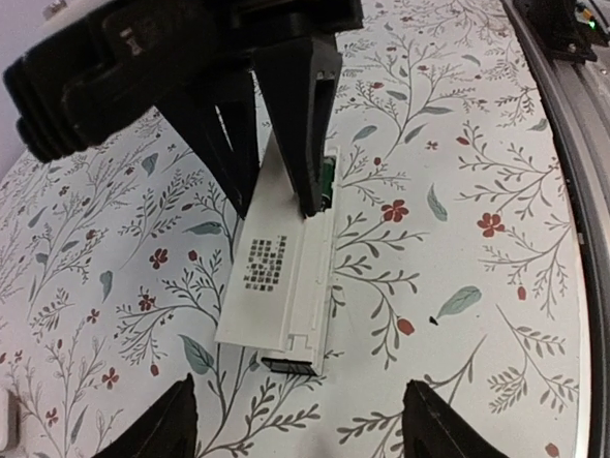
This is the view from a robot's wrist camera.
Checking point <240, 282> against point <572, 78>, the farther from the camera turns out to be point <572, 78>.
Along the camera's viewing axis, point <536, 141> is nine inches out.
The distance from the camera to point <216, 314> is eight inches.
Looking through the camera, point <217, 250> is about nine inches away.
Between point <216, 314> and point <240, 282>, the distance is three inches.
A string stretched from point <536, 141> to point <505, 73> would measure four inches.
In the comparison between point <505, 73> and point <308, 431>, the closer to the camera is point <308, 431>.
